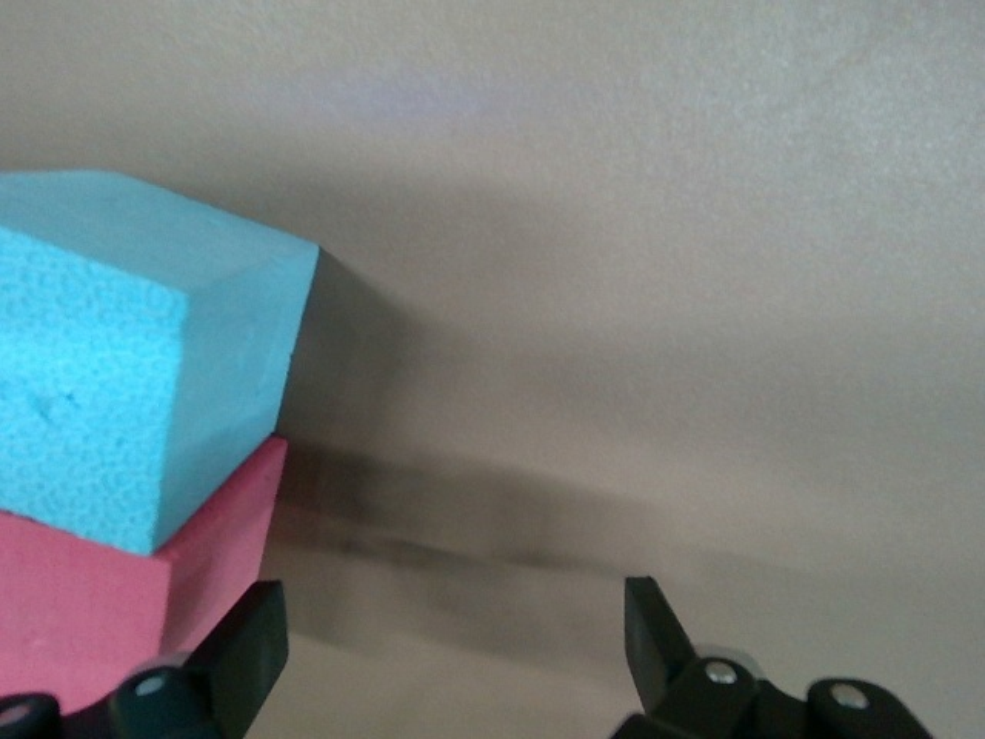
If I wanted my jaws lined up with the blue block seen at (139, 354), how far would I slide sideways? 5.2 cm left
